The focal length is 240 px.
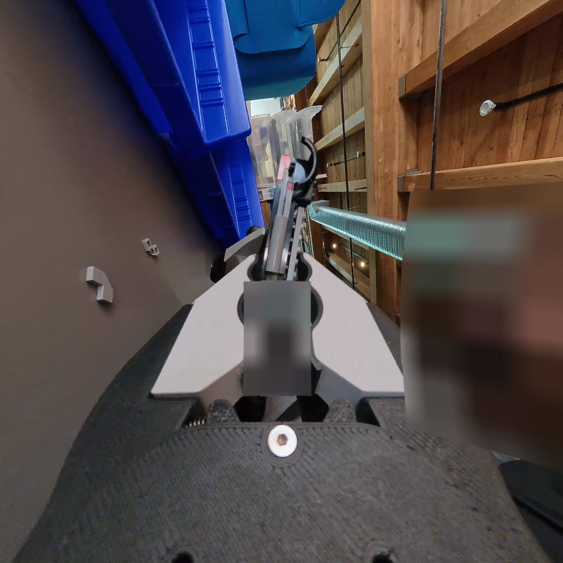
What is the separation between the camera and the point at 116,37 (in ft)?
0.551

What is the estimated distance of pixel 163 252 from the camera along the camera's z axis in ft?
0.723

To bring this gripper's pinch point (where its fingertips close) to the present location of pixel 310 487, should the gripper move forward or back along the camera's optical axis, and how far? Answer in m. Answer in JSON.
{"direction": "back", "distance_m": 0.108}

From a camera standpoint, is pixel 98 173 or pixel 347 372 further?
pixel 98 173

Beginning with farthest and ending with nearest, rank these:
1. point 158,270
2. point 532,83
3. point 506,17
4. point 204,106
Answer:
point 532,83
point 506,17
point 204,106
point 158,270

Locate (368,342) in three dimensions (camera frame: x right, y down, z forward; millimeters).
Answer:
(29, 20, 78)

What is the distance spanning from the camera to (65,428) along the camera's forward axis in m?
0.094

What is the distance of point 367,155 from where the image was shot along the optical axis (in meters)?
3.714

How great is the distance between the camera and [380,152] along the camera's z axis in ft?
11.521

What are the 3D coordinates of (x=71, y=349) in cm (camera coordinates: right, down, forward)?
(-9.3, 3.0, 10.4)

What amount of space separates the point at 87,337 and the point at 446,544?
14.3cm

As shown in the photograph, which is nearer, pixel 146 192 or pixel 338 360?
pixel 338 360

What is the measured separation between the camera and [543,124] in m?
2.009

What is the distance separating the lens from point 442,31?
2.123 m

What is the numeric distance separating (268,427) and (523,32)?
11.572 feet

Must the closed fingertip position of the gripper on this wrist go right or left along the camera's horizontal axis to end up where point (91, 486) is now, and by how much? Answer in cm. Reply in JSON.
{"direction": "left", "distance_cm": 3.8}

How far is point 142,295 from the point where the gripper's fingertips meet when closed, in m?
0.106

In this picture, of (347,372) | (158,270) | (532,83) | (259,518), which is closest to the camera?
(259,518)

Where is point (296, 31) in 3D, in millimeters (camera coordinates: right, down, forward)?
(27, -449, 424)

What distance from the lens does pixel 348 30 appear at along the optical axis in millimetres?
4748

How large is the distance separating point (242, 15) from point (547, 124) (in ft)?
9.584

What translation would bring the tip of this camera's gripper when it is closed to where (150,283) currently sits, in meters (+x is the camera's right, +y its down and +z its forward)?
(-0.103, 0.018, 0.034)

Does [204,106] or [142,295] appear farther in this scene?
[204,106]

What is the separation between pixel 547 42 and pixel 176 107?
10.813 ft

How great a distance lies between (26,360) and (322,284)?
0.379 feet

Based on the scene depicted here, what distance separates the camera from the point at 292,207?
14.1 cm

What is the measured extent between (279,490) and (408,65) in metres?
4.616
